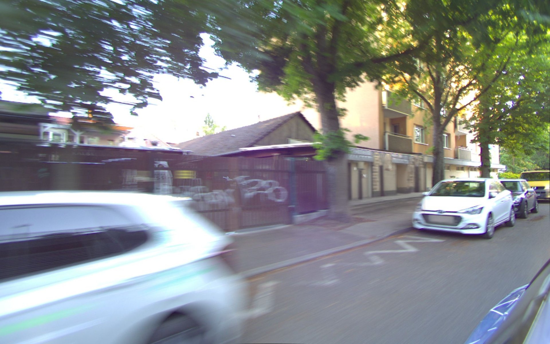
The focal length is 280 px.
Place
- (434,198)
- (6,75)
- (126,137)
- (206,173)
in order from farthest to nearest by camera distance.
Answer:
1. (126,137)
2. (434,198)
3. (206,173)
4. (6,75)

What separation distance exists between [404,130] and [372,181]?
426 inches

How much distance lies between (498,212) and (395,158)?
6072 mm

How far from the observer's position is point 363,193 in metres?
11.4

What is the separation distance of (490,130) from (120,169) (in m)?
23.6

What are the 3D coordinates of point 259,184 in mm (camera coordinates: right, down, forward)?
(-344, 421, 8046)

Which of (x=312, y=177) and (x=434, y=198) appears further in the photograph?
(x=312, y=177)

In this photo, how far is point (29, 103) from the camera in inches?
225

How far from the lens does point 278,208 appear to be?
8.43 meters

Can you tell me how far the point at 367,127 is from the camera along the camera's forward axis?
18.6 meters

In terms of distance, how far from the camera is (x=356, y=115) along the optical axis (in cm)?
1918

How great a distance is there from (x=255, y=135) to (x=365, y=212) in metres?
7.63

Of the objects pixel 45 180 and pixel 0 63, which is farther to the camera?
pixel 45 180

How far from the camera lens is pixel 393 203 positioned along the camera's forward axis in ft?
42.3

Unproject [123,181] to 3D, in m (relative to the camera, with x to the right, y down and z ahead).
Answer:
(-3.02, 0.25, 5.79)

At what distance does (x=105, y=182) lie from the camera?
5.59m

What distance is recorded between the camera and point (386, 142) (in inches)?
716

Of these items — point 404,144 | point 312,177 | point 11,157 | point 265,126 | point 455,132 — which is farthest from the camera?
point 455,132

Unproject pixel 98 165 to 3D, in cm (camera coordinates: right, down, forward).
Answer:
(-335, -6, 552)

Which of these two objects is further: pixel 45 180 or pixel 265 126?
pixel 265 126

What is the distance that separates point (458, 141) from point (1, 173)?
35.0m

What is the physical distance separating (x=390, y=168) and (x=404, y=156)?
1575 millimetres

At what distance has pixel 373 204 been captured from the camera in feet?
39.4
